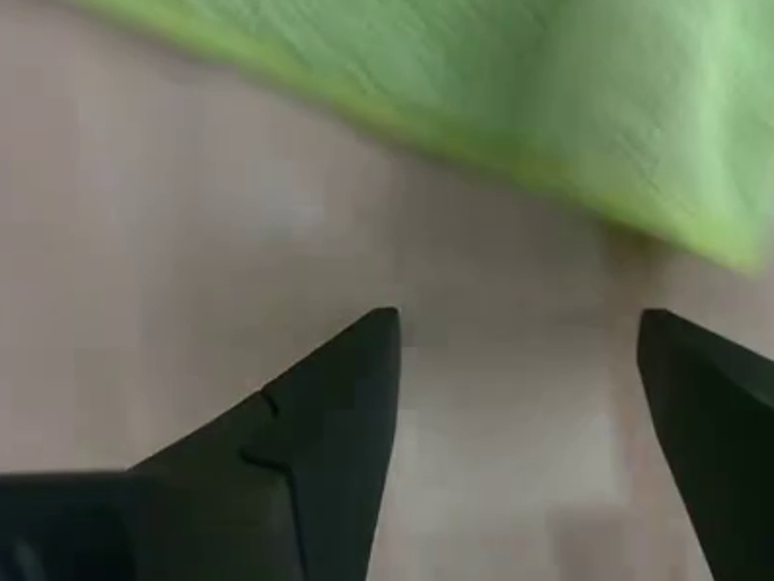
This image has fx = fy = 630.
To get the lime green microfiber towel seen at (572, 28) straight ahead of the gripper, up or down in its camera view? up
How deep is the lime green microfiber towel relative to the fingertips, in the gripper's pointing direction? Answer in m. 0.019 meters
